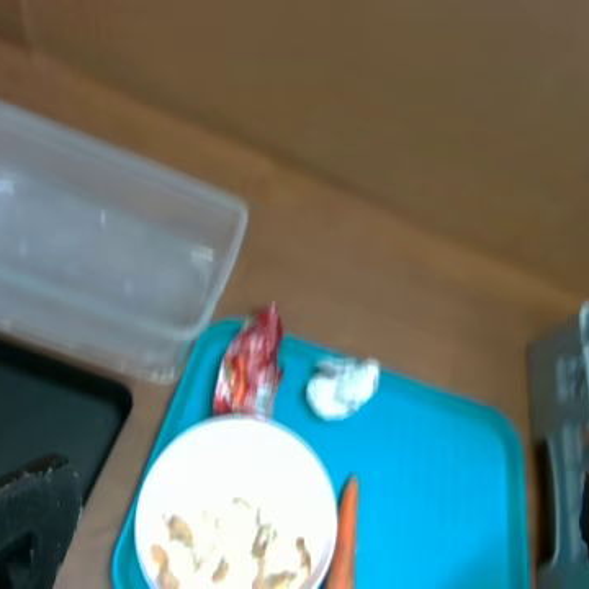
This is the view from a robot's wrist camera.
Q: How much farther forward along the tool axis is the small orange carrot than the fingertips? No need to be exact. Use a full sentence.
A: The gripper's remaining advance to be level with the small orange carrot is 26 centimeters.
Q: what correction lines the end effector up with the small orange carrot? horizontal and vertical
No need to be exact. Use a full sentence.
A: The gripper is lined up with the small orange carrot once it moves 1 centimeter to the right and 37 centimeters down.
